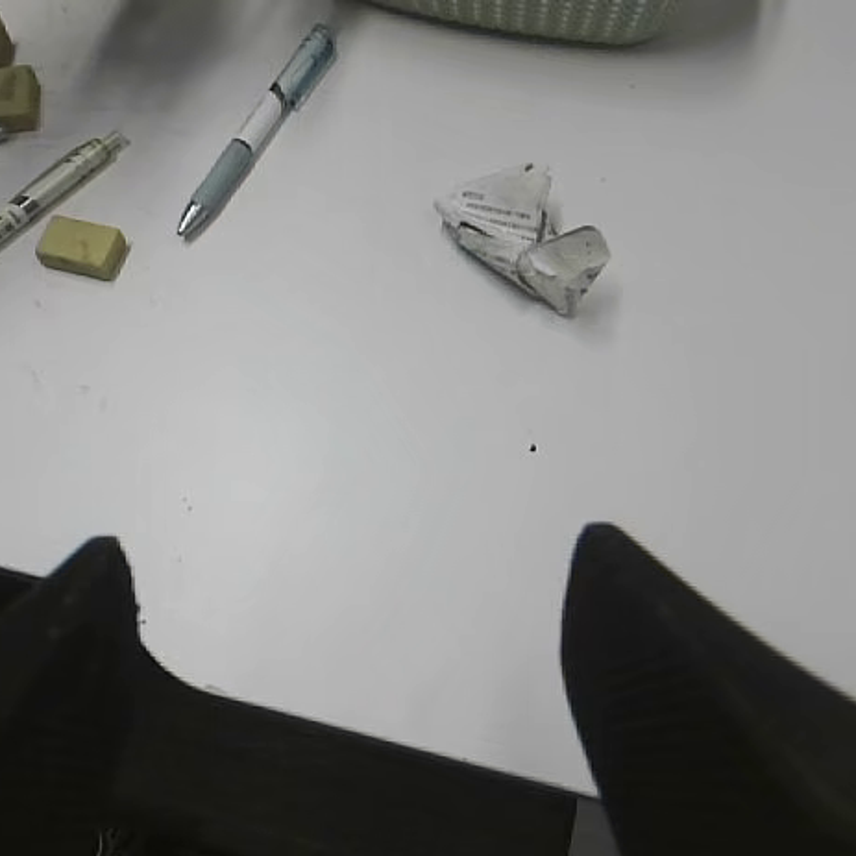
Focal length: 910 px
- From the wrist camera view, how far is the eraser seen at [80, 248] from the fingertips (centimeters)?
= 31.0
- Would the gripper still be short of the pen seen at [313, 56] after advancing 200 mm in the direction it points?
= yes
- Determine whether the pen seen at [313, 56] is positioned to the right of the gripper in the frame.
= no
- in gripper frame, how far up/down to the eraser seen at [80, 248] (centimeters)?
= down by 2.6
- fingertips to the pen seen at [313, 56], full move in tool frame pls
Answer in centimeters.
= left by 1.1 / up by 4.6 / forward by 37.2
